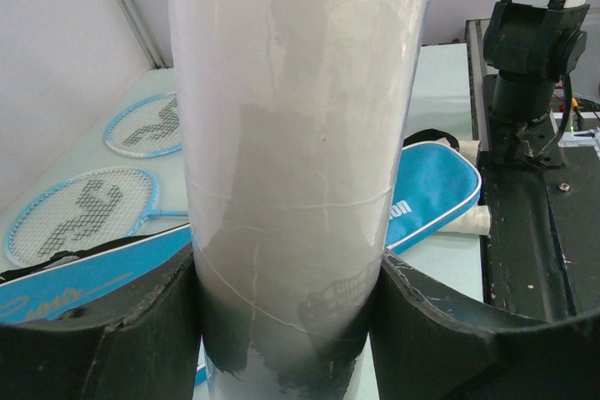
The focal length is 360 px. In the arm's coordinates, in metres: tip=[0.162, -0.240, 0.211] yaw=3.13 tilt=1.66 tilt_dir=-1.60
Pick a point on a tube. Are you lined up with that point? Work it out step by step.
Tube: pixel (296, 68)
Spot straight below the gripper: (349, 392)
Gap right in the picture ≈ 0.023 m (as if seen from straight overhead; perspective puts the point's pixel left of the landing spot)
Gap up in the picture ≈ -0.030 m (as if seen from straight overhead; perspective puts the point's pixel above the landing spot)
Picture right, in the arm's axes = (cos(yaw), sin(yaw)) = (cos(3.13), sin(3.13)) = (-1.000, 0.012)
Picture up, in the arm's axes = (-sin(yaw), cos(yaw)) = (-0.012, -1.000)
Move = gap right × picture right + gap up × picture up = 0.023 × (-1.000, 0.012) + (-0.030) × (-0.012, -1.000) = (-0.023, 0.030) m
Goal = tip + move = (0.162, -0.240) + (-0.023, 0.030) = (0.139, -0.210) m
Length of the move = √((-0.023)² + 0.030²) = 0.038 m
Lined up (within 0.02 m)? 0.038 ≥ 0.02, so no
